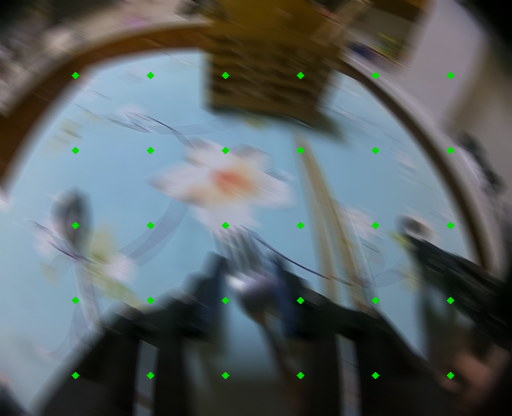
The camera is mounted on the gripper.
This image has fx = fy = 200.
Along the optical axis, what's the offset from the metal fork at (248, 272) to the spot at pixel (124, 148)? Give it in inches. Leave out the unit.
1.7
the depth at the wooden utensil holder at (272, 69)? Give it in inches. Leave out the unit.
6.7
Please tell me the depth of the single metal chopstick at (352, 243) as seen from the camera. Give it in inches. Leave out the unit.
5.9
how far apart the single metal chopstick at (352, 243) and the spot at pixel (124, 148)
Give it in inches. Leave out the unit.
9.2
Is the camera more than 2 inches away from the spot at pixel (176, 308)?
Yes.
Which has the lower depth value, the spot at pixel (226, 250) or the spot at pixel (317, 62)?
spot at pixel (226, 250)
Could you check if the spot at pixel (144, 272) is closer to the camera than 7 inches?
Yes.
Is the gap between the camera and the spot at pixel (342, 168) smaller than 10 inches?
Yes.
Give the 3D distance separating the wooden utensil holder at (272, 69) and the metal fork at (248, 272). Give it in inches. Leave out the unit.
7.7
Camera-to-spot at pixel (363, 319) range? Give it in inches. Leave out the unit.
2.4
